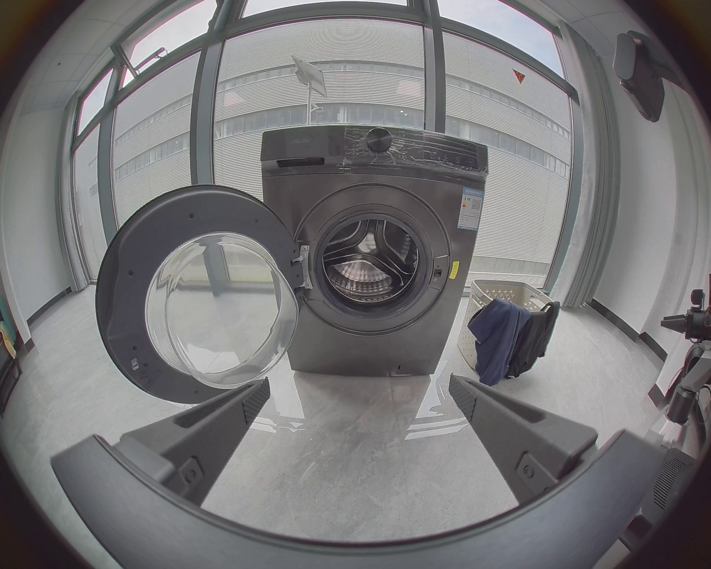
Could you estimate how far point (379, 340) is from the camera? The distance between the lens and point (379, 340) is 25.0 inches.
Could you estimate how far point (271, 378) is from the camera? The distance between the lens and point (271, 378) is 27.6 inches.
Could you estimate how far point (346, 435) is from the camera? The distance between the lens and point (346, 435) is 20.3 inches.
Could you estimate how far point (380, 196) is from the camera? The distance between the lens and point (380, 196) is 17.4 inches.
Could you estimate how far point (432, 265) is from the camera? The distance between the lens and point (432, 265) is 20.5 inches.
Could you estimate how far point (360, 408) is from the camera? The distance between the lens and point (360, 408) is 24.0 inches.
